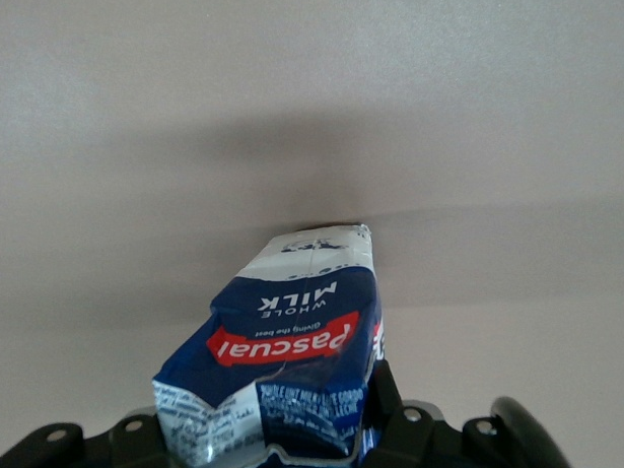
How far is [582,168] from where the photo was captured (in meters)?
0.274

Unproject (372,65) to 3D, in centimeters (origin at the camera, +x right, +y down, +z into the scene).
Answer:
(4.1, -11.4, 26.4)

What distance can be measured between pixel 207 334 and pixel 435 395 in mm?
288

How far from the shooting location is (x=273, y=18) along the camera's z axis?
26.0 cm

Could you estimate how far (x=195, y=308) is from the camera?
1.130 feet

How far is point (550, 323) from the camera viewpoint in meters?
0.318

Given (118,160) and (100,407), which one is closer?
(118,160)

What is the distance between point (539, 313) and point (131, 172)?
1.134ft

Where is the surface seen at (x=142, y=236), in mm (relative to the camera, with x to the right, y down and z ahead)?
(-140, 2, 325)

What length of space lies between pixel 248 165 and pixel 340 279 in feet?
0.515

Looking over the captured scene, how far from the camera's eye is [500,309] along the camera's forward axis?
12.50 inches

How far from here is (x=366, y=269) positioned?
184mm

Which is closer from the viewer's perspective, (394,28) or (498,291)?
(394,28)

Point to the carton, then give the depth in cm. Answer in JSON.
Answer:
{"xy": [286, 363], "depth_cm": 11.1}

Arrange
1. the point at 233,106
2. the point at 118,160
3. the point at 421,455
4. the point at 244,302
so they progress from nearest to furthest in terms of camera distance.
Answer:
the point at 421,455, the point at 244,302, the point at 233,106, the point at 118,160

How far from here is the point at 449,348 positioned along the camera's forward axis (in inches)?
13.19

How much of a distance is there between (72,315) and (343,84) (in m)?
0.312

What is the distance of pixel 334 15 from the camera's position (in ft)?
0.841
